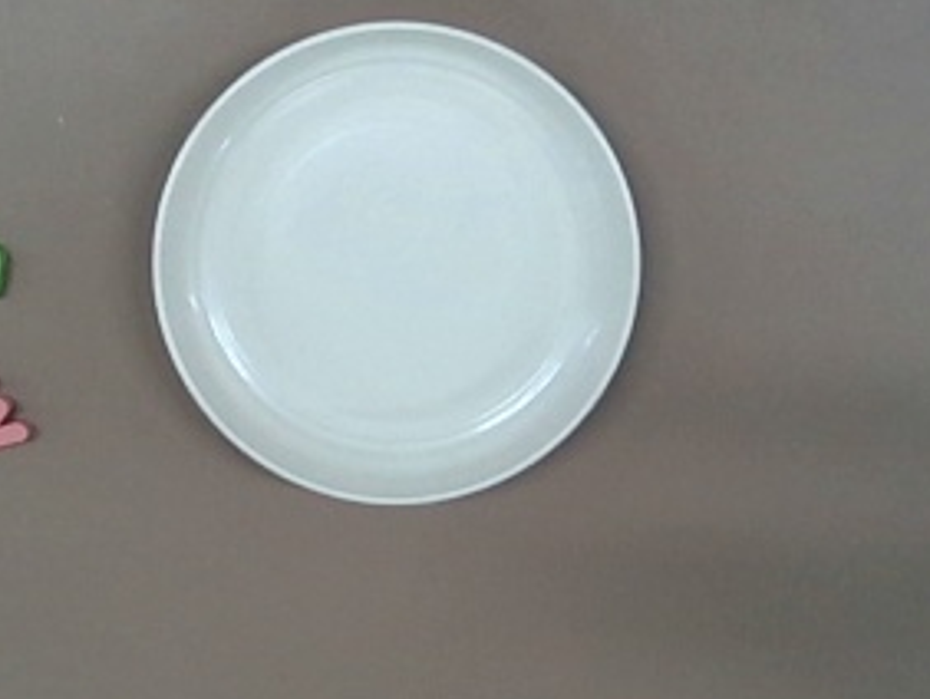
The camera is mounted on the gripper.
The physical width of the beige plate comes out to 19.9 centimeters.
